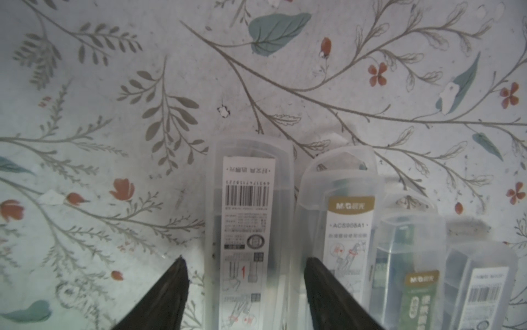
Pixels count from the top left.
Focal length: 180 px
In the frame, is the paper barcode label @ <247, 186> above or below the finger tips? above
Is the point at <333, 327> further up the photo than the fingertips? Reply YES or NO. NO
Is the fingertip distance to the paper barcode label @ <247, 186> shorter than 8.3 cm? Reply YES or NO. YES
